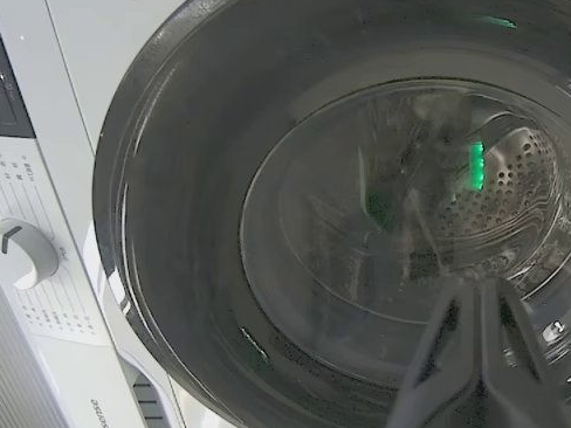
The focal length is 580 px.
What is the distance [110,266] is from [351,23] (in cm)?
23.5

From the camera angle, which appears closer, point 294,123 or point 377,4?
point 377,4

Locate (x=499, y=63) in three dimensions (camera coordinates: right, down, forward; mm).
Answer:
(124, -90, 327)

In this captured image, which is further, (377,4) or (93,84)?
(93,84)

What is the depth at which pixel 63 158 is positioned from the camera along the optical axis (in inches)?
17.75

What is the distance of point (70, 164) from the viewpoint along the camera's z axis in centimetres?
45.3

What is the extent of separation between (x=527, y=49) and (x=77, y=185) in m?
0.32

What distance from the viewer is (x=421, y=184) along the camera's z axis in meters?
0.46

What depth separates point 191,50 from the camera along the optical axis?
1.135 feet

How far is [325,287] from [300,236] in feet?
0.18

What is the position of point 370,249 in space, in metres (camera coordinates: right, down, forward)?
(0.069, 0.030, 0.486)

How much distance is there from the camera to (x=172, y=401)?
0.55 metres

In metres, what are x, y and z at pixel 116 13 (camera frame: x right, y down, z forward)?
(-0.097, -0.120, 0.383)

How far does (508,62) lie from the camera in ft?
1.06

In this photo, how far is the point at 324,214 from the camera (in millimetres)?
464

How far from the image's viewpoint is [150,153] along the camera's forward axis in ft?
1.23

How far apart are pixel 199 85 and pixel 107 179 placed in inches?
3.45

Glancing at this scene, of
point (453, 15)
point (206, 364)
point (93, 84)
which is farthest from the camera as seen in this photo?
point (206, 364)

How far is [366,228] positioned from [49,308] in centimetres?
25.6

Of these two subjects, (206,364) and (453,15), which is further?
(206,364)

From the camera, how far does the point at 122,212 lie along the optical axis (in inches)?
15.80

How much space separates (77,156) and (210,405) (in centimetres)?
21.5

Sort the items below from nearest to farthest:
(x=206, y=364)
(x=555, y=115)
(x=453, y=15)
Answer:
(x=453, y=15) → (x=555, y=115) → (x=206, y=364)
